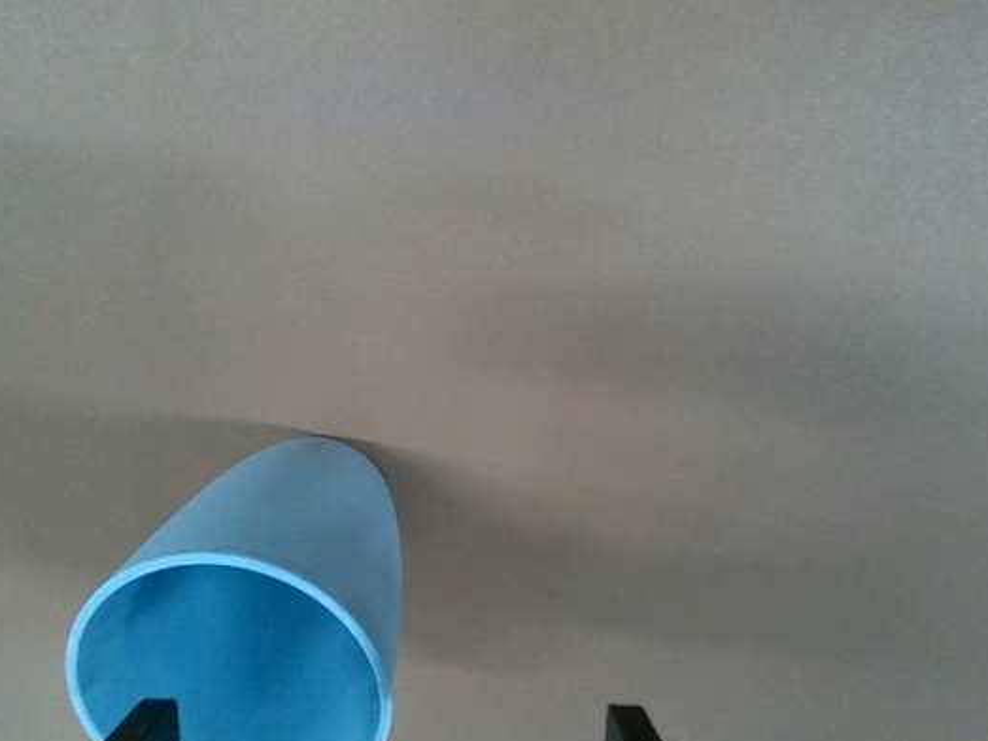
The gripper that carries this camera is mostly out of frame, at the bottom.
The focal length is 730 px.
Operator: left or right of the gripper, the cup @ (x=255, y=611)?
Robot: left
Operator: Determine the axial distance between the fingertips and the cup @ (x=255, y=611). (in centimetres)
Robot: 8.5 centimeters
